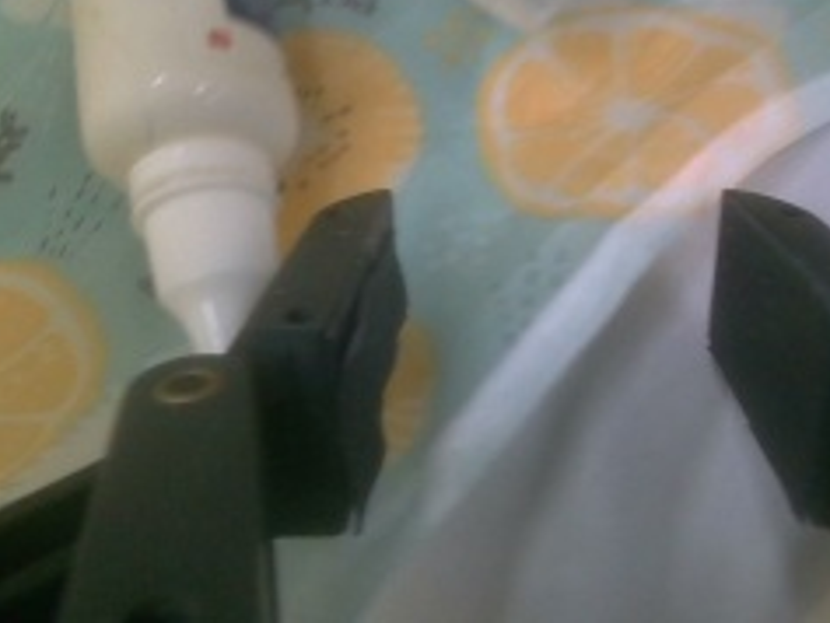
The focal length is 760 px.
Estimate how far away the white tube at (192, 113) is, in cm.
10.7
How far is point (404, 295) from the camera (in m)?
0.098
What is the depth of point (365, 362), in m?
0.078
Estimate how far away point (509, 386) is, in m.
0.103
